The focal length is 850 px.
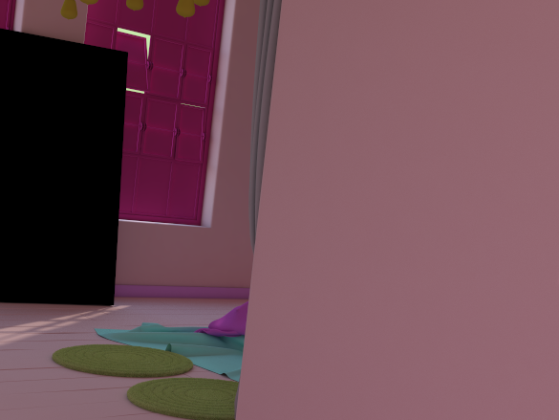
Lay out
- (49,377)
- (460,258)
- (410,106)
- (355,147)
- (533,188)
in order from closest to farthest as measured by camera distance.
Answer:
(533,188) → (460,258) → (410,106) → (355,147) → (49,377)

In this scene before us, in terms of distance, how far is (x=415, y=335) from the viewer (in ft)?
8.57

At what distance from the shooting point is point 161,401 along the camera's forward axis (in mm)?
4131

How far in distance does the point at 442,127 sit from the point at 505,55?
0.98 feet

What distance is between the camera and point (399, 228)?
2704 millimetres

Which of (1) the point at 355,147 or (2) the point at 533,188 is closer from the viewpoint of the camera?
(2) the point at 533,188

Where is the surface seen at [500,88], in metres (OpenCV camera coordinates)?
(0.64, -0.35, 2.43)

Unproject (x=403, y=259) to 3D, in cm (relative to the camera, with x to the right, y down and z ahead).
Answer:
(40, 16, 268)

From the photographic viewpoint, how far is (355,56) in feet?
9.66

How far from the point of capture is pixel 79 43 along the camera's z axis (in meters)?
7.44

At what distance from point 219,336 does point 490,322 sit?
3701 mm

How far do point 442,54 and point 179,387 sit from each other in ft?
8.31

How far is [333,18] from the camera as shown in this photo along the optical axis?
10.0ft

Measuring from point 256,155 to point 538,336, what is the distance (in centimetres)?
156

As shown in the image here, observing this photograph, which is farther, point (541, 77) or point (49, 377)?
point (49, 377)

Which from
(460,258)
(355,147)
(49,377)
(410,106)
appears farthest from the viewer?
(49,377)

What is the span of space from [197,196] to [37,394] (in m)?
4.63

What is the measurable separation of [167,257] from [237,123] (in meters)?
1.52

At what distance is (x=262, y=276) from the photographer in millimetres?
3277

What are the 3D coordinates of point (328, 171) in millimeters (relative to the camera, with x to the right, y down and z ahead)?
(174, -136, 3013)

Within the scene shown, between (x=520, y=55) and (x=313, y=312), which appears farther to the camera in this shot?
(x=313, y=312)

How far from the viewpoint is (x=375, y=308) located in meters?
2.77

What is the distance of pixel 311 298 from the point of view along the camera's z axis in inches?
119
